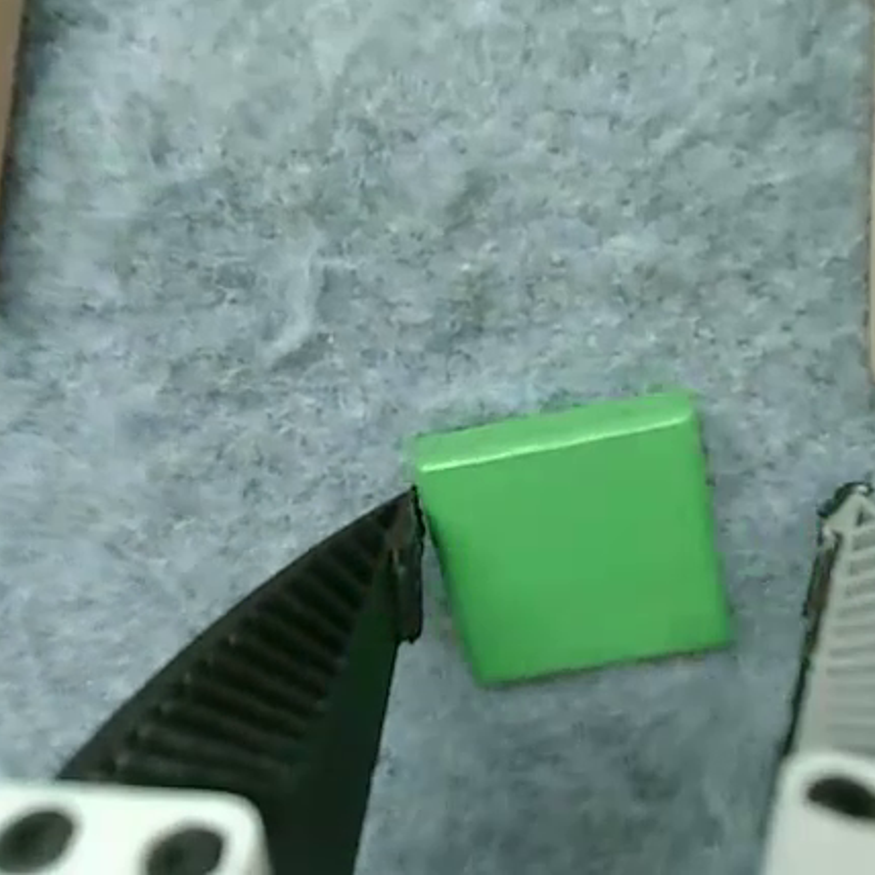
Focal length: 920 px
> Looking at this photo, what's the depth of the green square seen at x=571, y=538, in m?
around 0.115m
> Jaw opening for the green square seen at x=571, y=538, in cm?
around 3.4cm
